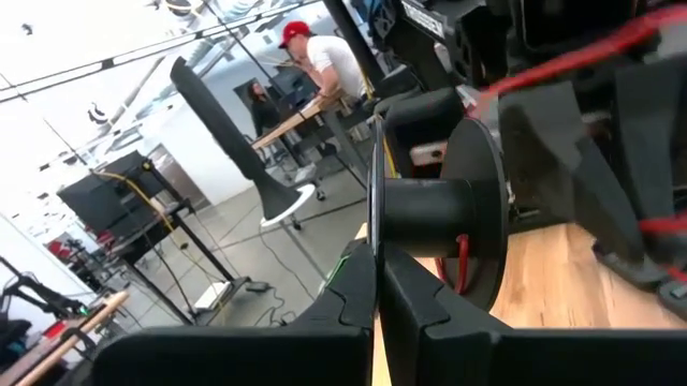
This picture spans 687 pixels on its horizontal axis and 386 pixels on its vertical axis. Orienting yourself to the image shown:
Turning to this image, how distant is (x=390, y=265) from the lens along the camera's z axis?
0.085m

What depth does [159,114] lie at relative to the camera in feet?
15.674

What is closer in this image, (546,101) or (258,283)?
(546,101)

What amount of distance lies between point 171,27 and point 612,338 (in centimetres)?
471.1

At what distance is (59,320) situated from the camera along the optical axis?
7.080 feet

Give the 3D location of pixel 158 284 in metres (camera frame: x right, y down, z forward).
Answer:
(-1.625, 0.763, 2.987)

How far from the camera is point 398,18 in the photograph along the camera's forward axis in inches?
17.61

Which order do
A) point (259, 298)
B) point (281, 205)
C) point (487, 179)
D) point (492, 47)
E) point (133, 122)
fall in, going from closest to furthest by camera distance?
point (487, 179)
point (492, 47)
point (281, 205)
point (259, 298)
point (133, 122)

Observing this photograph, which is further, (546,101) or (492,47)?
(492,47)

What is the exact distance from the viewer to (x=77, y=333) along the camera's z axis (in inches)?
72.80

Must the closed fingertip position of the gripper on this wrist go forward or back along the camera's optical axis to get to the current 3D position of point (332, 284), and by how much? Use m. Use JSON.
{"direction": "back", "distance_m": 0.036}

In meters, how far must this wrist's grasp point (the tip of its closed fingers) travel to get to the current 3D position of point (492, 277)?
0.038

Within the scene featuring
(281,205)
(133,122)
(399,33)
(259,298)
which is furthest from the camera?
(133,122)

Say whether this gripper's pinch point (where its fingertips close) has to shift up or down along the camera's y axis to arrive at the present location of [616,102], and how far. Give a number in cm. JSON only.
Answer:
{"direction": "up", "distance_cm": 5.5}

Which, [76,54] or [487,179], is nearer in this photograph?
[487,179]

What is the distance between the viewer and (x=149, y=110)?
473.5 cm

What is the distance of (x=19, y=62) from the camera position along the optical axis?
2.971 meters

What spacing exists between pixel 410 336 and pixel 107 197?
107.81 inches

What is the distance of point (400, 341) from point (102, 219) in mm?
2740

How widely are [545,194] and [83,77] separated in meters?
4.089

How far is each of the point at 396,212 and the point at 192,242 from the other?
2.929m

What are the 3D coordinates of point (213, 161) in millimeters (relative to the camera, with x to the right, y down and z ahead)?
(-1948, -514, 5076)

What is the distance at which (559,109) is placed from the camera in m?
0.139

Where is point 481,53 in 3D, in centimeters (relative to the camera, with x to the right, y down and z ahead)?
(10.3, -11.0, 26.5)

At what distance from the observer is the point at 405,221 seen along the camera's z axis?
0.126 m

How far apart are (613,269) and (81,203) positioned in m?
2.719

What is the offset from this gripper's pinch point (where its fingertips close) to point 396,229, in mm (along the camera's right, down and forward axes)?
(8, -7, 17)
